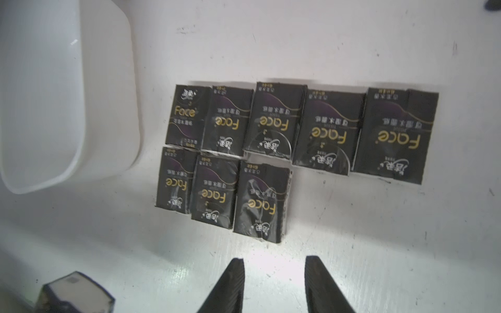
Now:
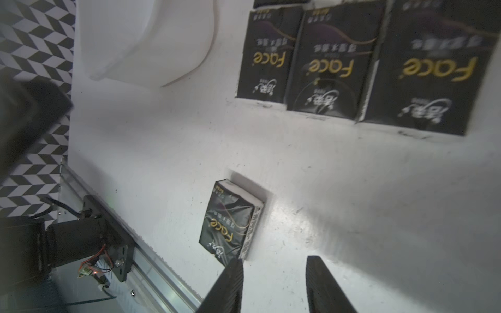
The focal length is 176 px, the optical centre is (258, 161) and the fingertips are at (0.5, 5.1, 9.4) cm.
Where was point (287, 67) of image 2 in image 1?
[188, 191]
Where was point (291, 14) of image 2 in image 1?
[189, 155]
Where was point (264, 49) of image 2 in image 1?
[173, 176]
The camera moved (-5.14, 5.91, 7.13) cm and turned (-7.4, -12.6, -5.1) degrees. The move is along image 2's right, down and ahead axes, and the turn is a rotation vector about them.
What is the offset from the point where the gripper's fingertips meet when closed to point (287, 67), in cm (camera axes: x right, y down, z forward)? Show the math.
In image 1: (188, 191)
Lens distortion: small, but non-square pixels can throw off triangulation
Depth by eye ≈ 11.8 cm
Right of the camera ≈ 2.0 cm
Down from the camera ≈ -5.9 cm
Offset = (right, down, depth) - fingertips = (2.0, -5.9, 11.8) - (0.5, 5.1, 9.4) = (1.5, -11.0, 2.4) cm
Between the fingers? no
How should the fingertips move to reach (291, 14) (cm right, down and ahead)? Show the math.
In image 1: (189, 155)
Lens distortion: small
With the camera's turn undone = (189, 155) rotated by (7.4, 12.6, 5.1) degrees = (232, 129)
Disparity in y = 129 - 14 = 115 px
Pixels from centre = 129 - 161 = -32 px
Depth = (focal length · move down - pixels from centre · move ahead) / disparity = (176 · 5.91 - (-32) · 7.13) / 115 = (1040.16 - (-228.16)) / 115 = 1268.32 / 115 = 11.0 cm
Right of the camera ≈ 2.1 cm
Down from the camera ≈ -8.6 cm
Offset = (right, down, depth) - fingertips = (2.1, -8.6, 11.0) - (0.5, 5.1, 9.4) = (1.6, -13.7, 1.6) cm
Between the fingers? no
